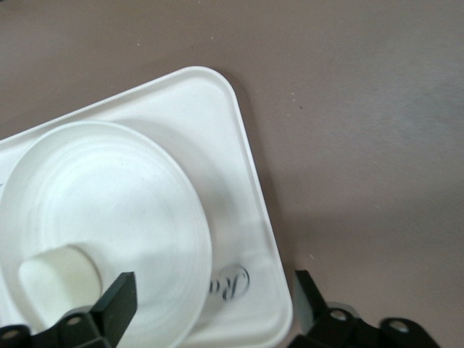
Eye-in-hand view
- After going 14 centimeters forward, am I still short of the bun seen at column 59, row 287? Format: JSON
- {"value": false}
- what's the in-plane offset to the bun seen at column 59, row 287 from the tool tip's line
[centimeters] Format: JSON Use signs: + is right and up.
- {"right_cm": -14.3, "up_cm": -4.9}
